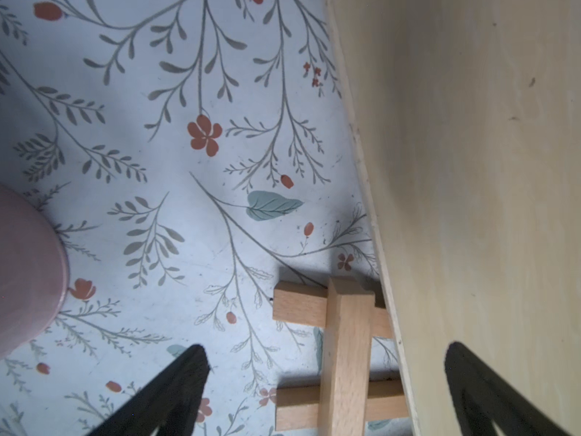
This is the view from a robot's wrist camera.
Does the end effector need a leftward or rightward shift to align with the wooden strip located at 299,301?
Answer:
left
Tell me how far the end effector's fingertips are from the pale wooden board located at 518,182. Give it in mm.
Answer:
around 141 mm
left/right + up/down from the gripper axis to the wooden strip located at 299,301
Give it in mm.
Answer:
15 mm left, 21 mm down
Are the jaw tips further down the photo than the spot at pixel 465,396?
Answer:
no
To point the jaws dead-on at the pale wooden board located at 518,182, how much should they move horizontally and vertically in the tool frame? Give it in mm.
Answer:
113 mm right, 40 mm up
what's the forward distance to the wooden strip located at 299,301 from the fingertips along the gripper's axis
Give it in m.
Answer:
around 0.05 m
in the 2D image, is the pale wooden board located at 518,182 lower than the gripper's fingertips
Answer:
no
